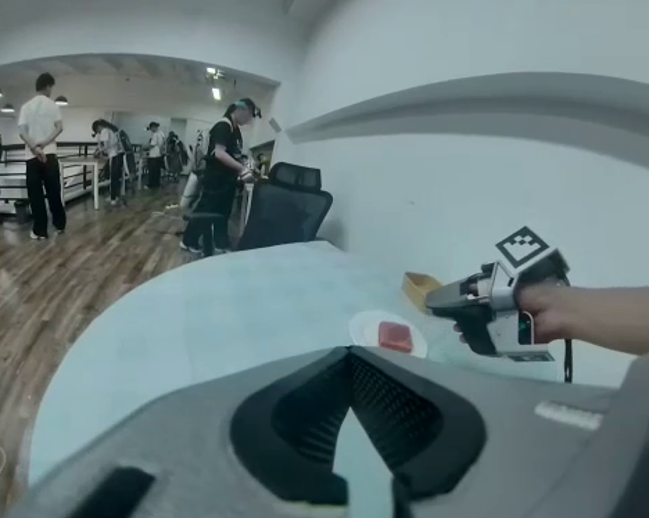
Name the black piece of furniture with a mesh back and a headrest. An office chair
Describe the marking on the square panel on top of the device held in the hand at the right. It has a black-and-white, blocky square pattern like a fiducial marker.
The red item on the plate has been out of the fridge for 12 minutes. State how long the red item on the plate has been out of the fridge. It has been out of the fridge for 12 minutes.
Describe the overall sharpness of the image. Somewhat soft and slightly blurry
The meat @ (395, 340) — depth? 36.5 cm
